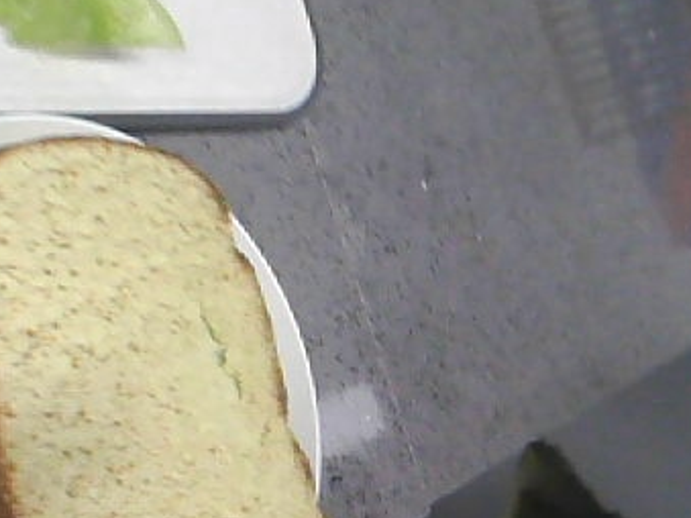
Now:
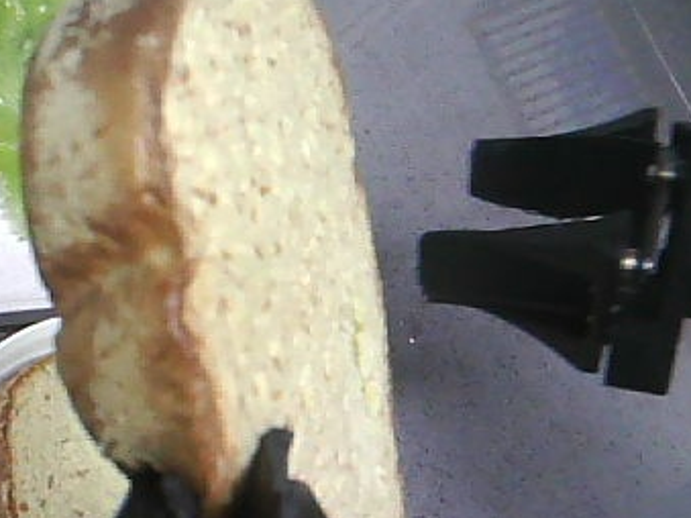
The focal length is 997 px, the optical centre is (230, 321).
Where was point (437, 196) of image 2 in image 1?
[460, 14]
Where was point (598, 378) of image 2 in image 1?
[607, 238]
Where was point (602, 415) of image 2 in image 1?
[607, 277]
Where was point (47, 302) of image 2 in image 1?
[4, 104]
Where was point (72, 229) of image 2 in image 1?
moved
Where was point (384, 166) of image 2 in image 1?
out of view
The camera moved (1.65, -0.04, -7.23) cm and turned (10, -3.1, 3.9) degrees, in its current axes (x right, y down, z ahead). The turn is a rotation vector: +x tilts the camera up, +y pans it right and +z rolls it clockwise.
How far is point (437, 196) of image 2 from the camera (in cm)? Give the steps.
Same point in image 1: (460, 14)
Lens distortion: small
Corrected for the turn = (460, 14) rotated by (-10, 3.1, -3.9) degrees = (492, 178)
Disparity in x = 492 − 437 = 55 px
Pixels from centre = 492 − 230 = 262 px
Depth = (focal length × move right − pixels from centre × move ahead) / disparity = (997 × 1.65 − 262 × (-7.23)) / 55 = (1645.05 − (-1894.26)) / 55 = 3539.31 / 55 = 64.4 cm
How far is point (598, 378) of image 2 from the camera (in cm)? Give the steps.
Same point in image 1: (607, 238)
Lens distortion: small
Corrected for the turn = (607, 238) rotated by (-10, 3.1, -3.9) degrees = (669, 385)
Disparity in x = 669 − 598 = 71 px
Pixels from centre = 669 − 230 = 439 px
Depth = (focal length × move right − pixels from centre × move ahead) / disparity = (997 × 1.65 − 439 × (-7.23)) / 71 = (1645.05 − (-3173.97)) / 71 = 4819.02 / 71 = 67.9 cm
